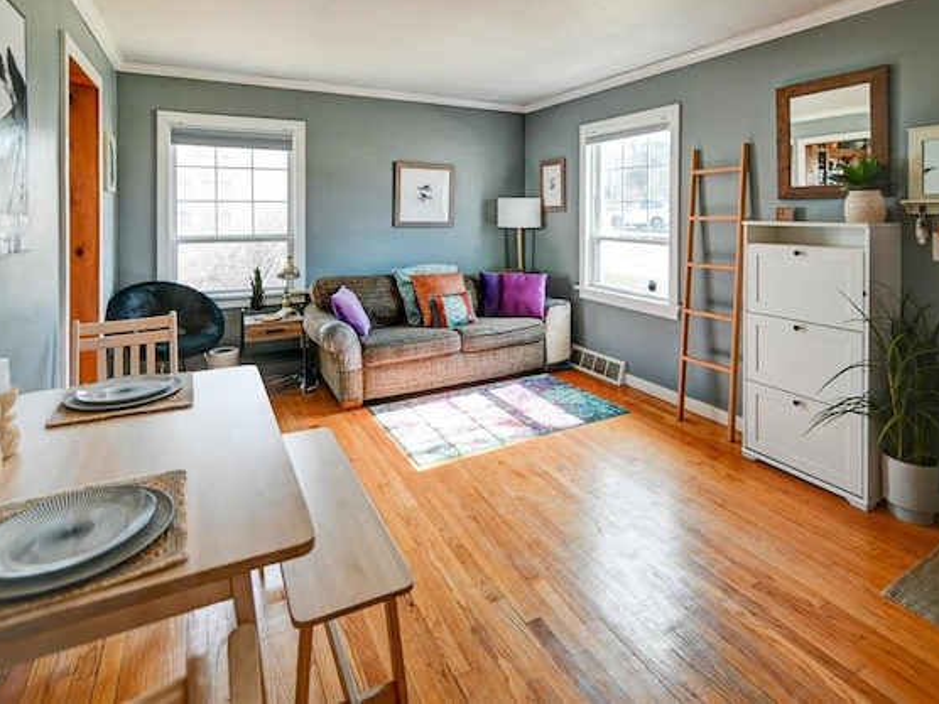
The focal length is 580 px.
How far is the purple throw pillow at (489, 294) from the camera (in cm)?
519.1
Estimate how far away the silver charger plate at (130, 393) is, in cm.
161.5
